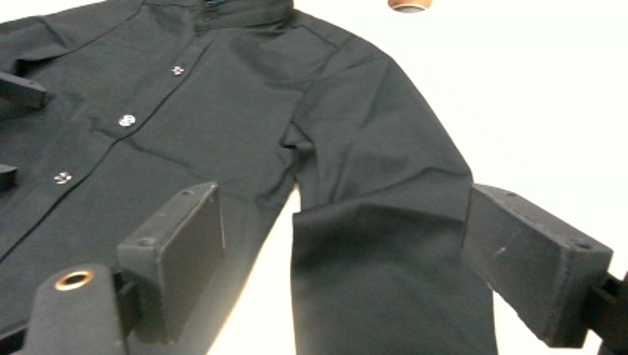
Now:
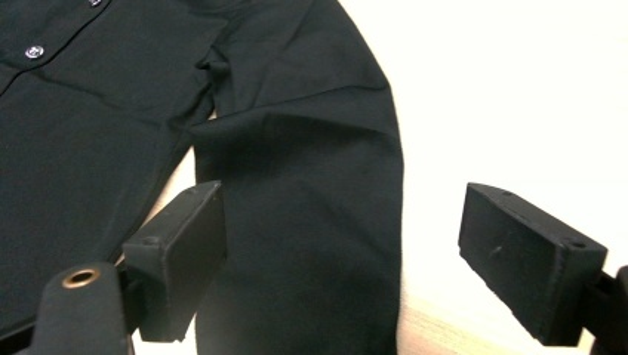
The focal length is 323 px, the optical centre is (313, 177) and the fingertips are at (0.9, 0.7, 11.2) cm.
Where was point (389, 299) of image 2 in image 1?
out of view
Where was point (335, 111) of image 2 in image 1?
[422, 201]
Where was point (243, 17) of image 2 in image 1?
[319, 91]
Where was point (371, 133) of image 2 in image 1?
[456, 223]
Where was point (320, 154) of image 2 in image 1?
[408, 243]
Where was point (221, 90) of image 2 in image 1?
[304, 169]
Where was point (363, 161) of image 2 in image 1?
[451, 252]
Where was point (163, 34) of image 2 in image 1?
[242, 105]
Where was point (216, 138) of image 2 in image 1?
[314, 229]
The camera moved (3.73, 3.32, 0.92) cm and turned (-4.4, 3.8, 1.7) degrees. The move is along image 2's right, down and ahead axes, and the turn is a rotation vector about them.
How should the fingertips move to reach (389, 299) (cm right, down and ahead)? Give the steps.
Match in image 1: out of view, so can't triangulate
Depth by eye ≈ 14.2 cm
Right of the camera = (x - centre x) × depth / focal length = (389 - 313) × 14.2 / 323 = 3.3 cm
Down from the camera = (y - centre y) × depth / focal length = (299 - 177) × 14.2 / 323 = 5.4 cm
Offset = (right, down, depth) - fingertips = (3.3, 5.4, 14.2) - (0.9, 0.7, 11.2) = (2.4, 4.7, 3.0) cm
Between the fingers? no
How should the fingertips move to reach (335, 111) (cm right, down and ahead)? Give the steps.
Match in image 1: (422, 201)
Lens distortion: small
Corrected for the turn = (422, 201) rotated by (4.4, -3.8, -1.7) degrees = (399, 173)
Parallax in x = 399 - 335 = 64 px
Pixels from centre = 399 - 313 = 86 px
Depth = (focal length × move right - pixels from centre × move ahead) / parallax = (323 × 3.73 - 86 × 0.92) / 64 = (1204.79 - 79.12) / 64 = 1125.67 / 64 = 17.6 cm
Right of the camera = (x - centre x) × depth / focal length = (335 - 313) × 17.6 / 323 = 1.2 cm
Down from the camera = (y - centre y) × depth / focal length = (111 - 177) × 17.6 / 323 = -3.6 cm
Offset = (right, down, depth) - fingertips = (1.2, -3.6, 17.6) - (0.9, 0.7, 11.2) = (0.3, -4.3, 6.4) cm
Between the fingers? no
